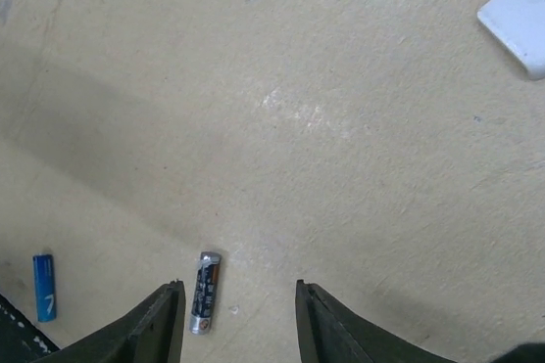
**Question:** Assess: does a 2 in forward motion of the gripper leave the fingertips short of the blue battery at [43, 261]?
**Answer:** Yes.

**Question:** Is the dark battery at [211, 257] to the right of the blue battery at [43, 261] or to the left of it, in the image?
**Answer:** Right.

